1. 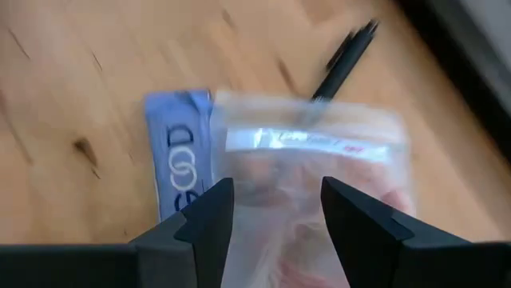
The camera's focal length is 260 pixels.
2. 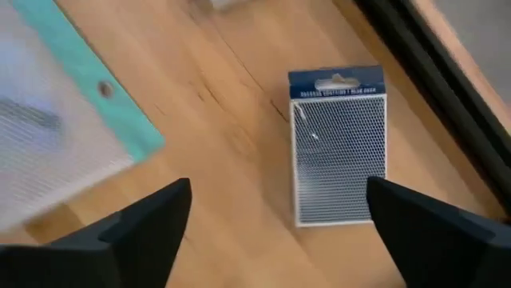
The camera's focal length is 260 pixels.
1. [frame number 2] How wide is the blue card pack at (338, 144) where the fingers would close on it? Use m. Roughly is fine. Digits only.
0.06
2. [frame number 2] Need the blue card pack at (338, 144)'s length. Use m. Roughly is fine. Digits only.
0.11
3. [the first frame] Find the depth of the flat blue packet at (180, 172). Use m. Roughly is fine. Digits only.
0.13
